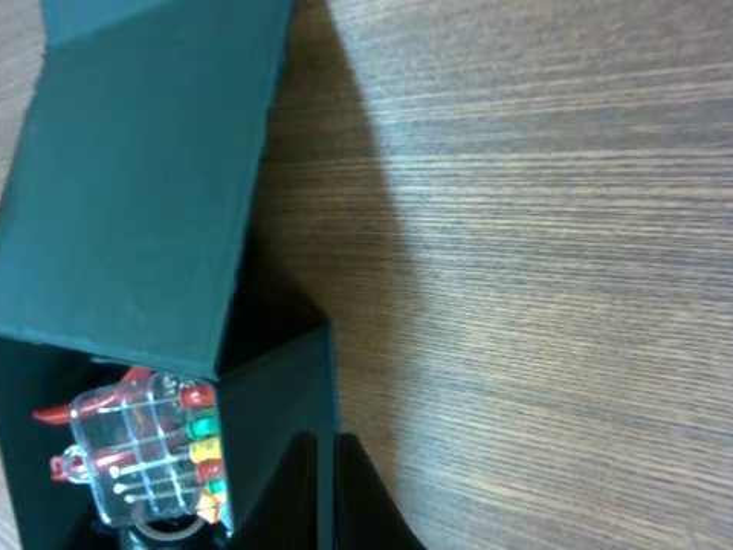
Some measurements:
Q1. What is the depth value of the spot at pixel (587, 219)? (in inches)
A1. 7.2 inches

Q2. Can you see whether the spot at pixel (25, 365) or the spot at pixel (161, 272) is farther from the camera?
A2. The spot at pixel (25, 365)

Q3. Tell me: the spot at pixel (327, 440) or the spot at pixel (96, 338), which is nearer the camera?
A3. The spot at pixel (96, 338)

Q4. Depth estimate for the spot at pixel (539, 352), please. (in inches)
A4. 7.9 inches

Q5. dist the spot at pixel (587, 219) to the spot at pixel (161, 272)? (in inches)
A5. 6.5 inches

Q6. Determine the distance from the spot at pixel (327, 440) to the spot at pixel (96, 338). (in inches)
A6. 4.6 inches

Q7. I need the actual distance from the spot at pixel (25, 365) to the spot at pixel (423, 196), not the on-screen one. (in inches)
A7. 10.3 inches

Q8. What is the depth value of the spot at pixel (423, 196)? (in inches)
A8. 8.2 inches

